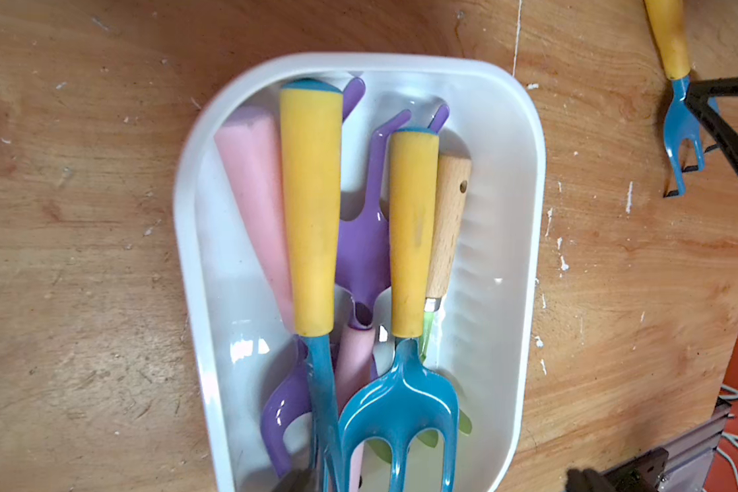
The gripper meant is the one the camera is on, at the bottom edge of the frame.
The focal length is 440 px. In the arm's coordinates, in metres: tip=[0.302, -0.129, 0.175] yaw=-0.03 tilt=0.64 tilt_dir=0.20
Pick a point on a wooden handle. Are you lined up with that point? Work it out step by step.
Wooden handle: at (452, 166)
Going straight down, the gripper lands at: (244, 260)
Error right in the image ≈ 0.107 m
Error up in the image ≈ 0.034 m
Image right, in the arm's axes = (cos(yaw), sin(yaw)) = (cos(-0.03), sin(-0.03)) = (1.000, -0.030)
Image up, in the arm's axes = (-sin(yaw), cos(yaw)) = (0.030, 1.000)
Move = error right * image right + error up * image up = 0.107 * (1.000, -0.030) + 0.034 * (0.030, 1.000) = (0.108, 0.031) m
Target = tip + move = (0.302, -0.129) + (0.108, 0.031) = (0.410, -0.098) m
Distance to move = sqrt(0.108^2 + 0.031^2) = 0.112 m
Lined up (within 0.02 m)? 0.112 >= 0.02, so no
